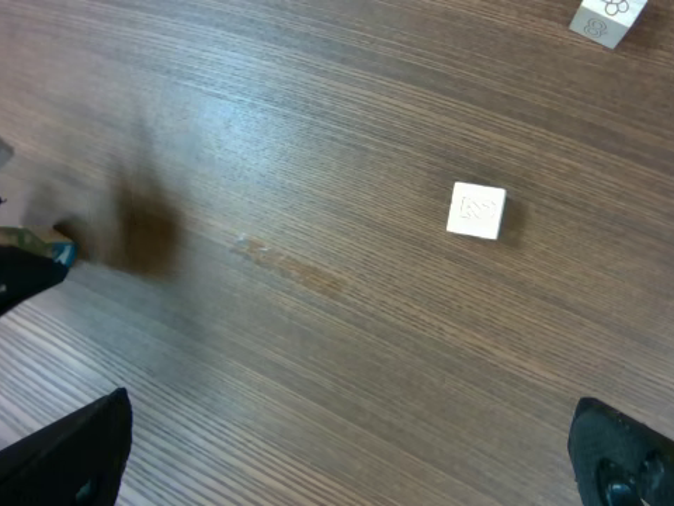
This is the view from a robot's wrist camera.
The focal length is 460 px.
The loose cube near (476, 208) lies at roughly 10.8 in from the camera.
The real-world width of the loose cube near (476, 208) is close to 1.2 in.
